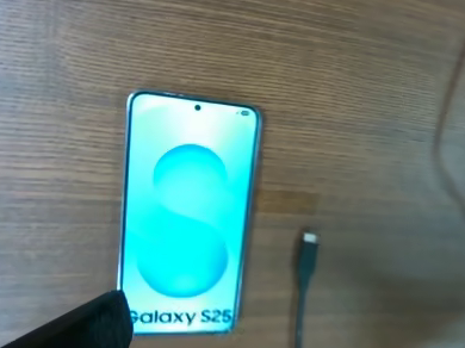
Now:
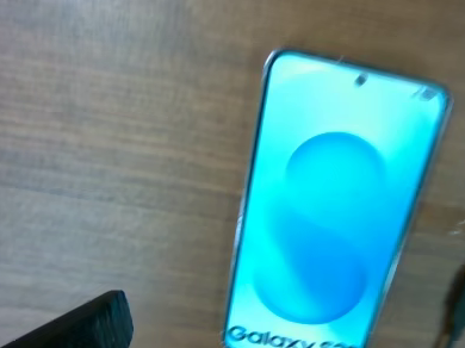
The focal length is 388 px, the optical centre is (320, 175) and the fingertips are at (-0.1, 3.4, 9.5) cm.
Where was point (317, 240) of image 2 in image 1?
[185, 227]
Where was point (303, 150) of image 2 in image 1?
[164, 160]
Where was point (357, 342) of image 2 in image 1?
[229, 306]
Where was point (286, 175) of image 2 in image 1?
[154, 180]
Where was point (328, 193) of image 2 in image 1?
[187, 190]
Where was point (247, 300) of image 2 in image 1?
[135, 287]
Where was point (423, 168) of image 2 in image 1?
[252, 164]
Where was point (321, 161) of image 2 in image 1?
[178, 167]
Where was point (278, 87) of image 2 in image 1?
[139, 117]
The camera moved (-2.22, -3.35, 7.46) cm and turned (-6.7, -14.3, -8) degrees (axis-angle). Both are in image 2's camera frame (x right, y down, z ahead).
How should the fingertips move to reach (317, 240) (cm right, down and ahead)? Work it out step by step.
Match in image 1: (185, 227)
Lens distortion: small
With the camera's turn undone = (185, 227) rotated by (6.7, 14.3, 8) degrees = (285, 168)
Disparity in y = 168 - 240 = -72 px
Pixels from centre = 168 - 175 = -7 px
Depth = (focal length * move down - pixels from centre * move ahead) / disparity = (388 * (-3.35) - (-7) * 7.46) / (-72) = (-1299.8 - (-52.22)) / (-72) = -1247.58 / (-72) = 17.3 cm
Right of the camera = (x - centre x) * depth / focal length = (317 - 320) * 17.3 / 388 = -0.1 cm
Down from the camera = (y - centre y) * depth / focal length = (240 - 175) * 17.3 / 388 = 2.9 cm
From the fingertips = (right, down, depth) - fingertips = (-0.1, 2.9, 17.3) - (-0.1, 3.4, 9.5) = (0.0, -0.5, 7.8) cm
Between the fingers? no
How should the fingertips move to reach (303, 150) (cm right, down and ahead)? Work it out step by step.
Match in image 1: (164, 160)
Lens distortion: small
With the camera's turn undone = (164, 160) rotated by (6.7, 14.3, 8) degrees = (273, 102)
Disparity in y = 102 - 150 = -48 px
Pixels from centre = 102 - 175 = -73 px
Depth = (focal length * move down - pixels from centre * move ahead) / disparity = (388 * (-3.35) - (-73) * 7.46) / (-48) = (-1299.8 - (-544.58)) / (-48) = -755.22 / (-48) = 15.7 cm
Right of the camera = (x - centre x) * depth / focal length = (303 - 320) * 15.7 / 388 = -0.7 cm
Down from the camera = (y - centre y) * depth / focal length = (150 - 175) * 15.7 / 388 = -1.0 cm
From the fingertips = (right, down, depth) - fingertips = (-0.7, -1.0, 15.7) - (-0.1, 3.4, 9.5) = (-0.6, -4.4, 6.2) cm
Between the fingers? no
